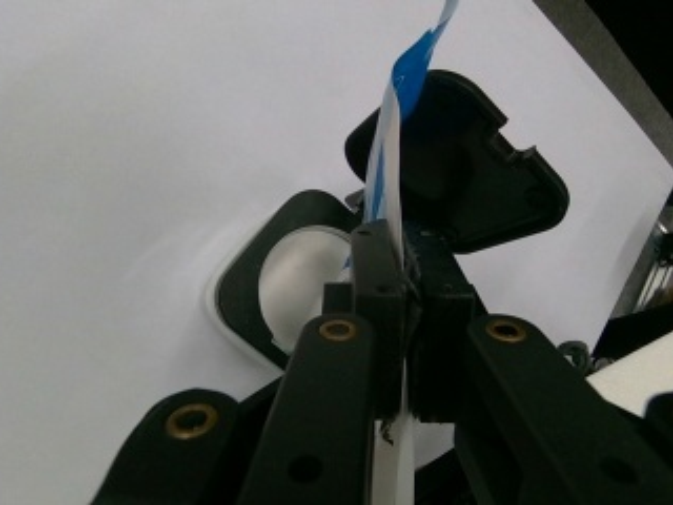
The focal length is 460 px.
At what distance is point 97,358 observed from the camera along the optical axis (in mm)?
237

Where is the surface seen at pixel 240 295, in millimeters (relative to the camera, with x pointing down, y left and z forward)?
(18, 39, 187)

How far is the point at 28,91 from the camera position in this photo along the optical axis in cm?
24.0

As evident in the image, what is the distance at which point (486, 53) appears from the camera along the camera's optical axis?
360 mm

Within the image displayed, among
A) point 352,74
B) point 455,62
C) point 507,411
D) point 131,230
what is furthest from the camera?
point 455,62

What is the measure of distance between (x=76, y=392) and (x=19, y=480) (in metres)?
0.04

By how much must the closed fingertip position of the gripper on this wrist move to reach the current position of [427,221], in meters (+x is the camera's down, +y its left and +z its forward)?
(-0.015, -0.028, 0.088)

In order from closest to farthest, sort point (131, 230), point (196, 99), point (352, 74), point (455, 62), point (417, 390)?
point (417, 390)
point (131, 230)
point (196, 99)
point (352, 74)
point (455, 62)

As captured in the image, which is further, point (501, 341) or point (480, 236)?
point (480, 236)

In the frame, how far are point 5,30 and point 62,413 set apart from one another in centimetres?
19.9

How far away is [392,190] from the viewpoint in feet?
0.43

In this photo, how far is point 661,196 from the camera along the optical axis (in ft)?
1.38

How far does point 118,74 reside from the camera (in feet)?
0.84

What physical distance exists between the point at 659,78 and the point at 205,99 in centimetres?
140.4

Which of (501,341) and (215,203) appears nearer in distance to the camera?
(501,341)

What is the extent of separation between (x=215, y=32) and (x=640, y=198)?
1.262ft

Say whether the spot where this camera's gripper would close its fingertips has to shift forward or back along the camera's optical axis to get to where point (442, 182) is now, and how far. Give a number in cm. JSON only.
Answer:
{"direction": "forward", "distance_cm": 6.4}

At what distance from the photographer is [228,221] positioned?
270 millimetres

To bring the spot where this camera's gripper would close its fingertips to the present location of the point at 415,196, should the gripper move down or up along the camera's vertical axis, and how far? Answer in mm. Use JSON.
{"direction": "up", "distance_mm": 25}

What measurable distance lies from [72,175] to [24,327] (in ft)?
0.26

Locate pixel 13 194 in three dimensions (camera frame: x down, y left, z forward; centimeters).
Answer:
(-2.9, 16.2, 23.2)

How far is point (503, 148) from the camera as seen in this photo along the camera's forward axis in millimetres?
151

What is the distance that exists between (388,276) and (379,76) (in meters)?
0.27

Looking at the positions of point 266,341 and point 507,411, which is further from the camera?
point 266,341

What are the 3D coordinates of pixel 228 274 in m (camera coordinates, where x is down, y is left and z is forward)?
(0.009, 0.044, 0.187)

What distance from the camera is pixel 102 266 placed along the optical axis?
0.796ft

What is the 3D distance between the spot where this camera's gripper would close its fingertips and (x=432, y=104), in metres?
0.07
